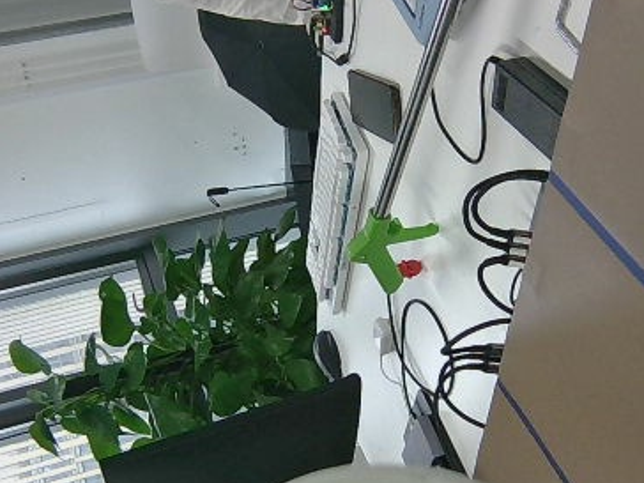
Please tell me the depth of the spot at pixel (503, 476) as seen from the camera. [cm] Number only.
80.4
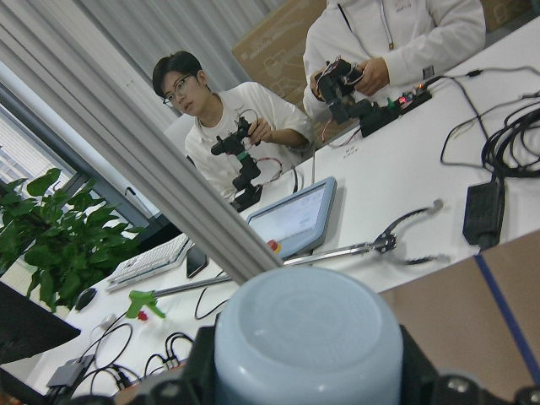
Please tell me the depth of the spot at pixel (478, 157) as seen from the camera. [cm] Number only.
72.8
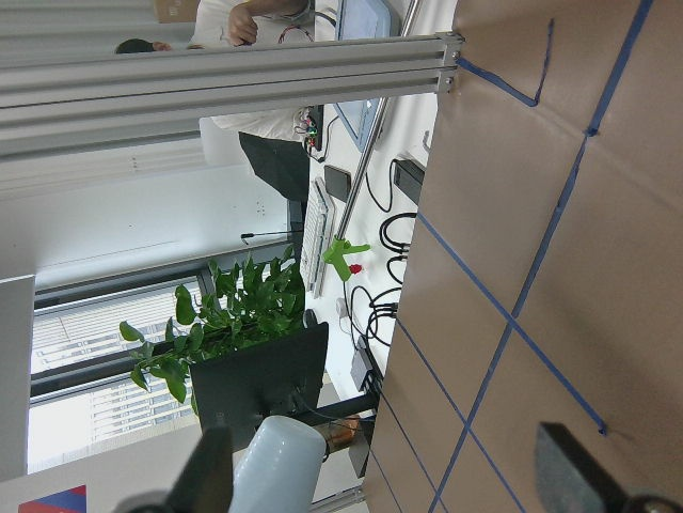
Please tell me the depth of the spot at pixel (577, 366) as seen from the camera. [cm] Number only.
52.4
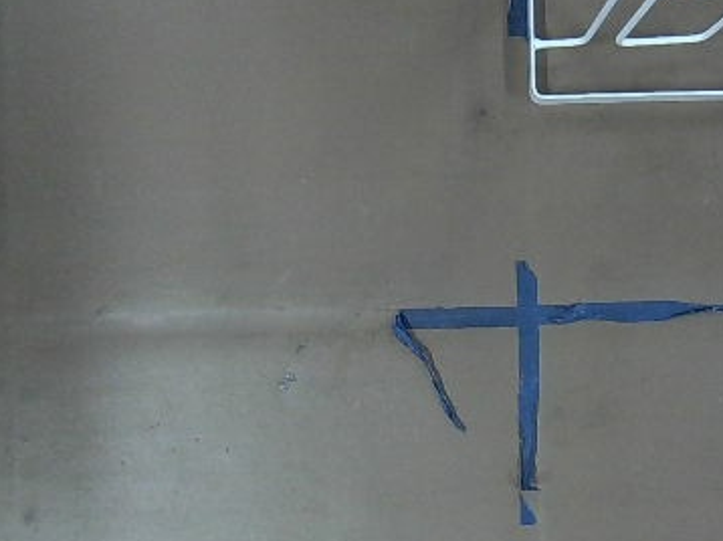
Please tell me the depth of the spot at pixel (99, 107) as seen from the camera. [cm] Number only.
47.2
